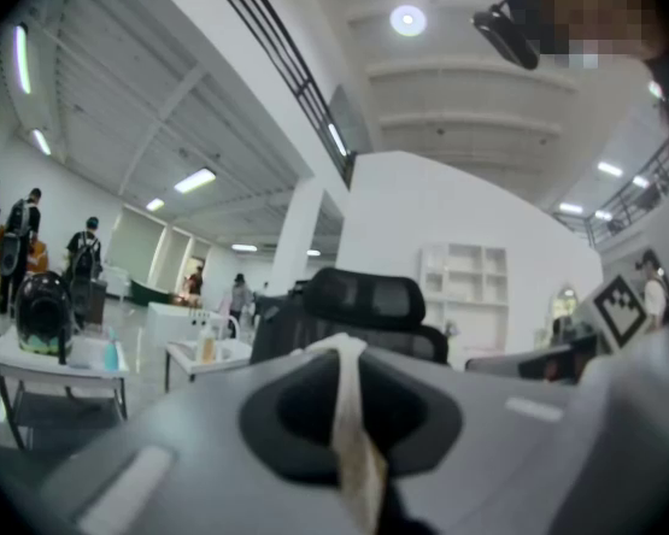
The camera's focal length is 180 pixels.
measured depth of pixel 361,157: 292cm
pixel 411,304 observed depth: 49cm
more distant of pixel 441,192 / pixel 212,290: Pixel 212,290
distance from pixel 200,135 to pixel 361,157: 253cm
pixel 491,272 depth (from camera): 161cm
